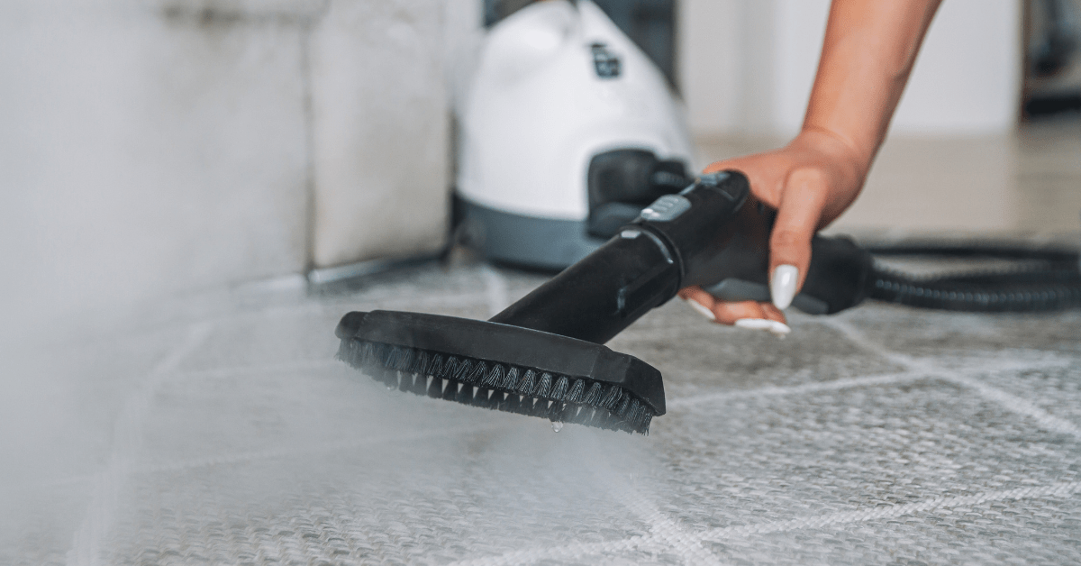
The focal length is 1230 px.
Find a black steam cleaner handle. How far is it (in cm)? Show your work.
Pixel: (682, 259)
Edges: (491, 321), (867, 252)
Apparent size = sqrt((867 - 491)**2 + (321 - 252)**2) = 382 px
Physical size ~ 28.4 cm
Depth = focal length * physical size / apparent size = 1230 * 28.4 / 382 = 91.4 cm
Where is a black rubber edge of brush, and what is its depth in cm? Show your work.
Pixel: (504, 369)
Edges: (335, 333), (663, 402)
Apparent size = sqrt((663 - 335)**2 + (402 - 333)**2) = 335 px
Physical size ~ 20.9 cm
Depth = focal length * physical size / apparent size = 1230 * 20.9 / 335 = 76.7 cm
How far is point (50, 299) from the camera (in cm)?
116.9
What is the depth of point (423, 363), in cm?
78.4
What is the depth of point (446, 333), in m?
0.775
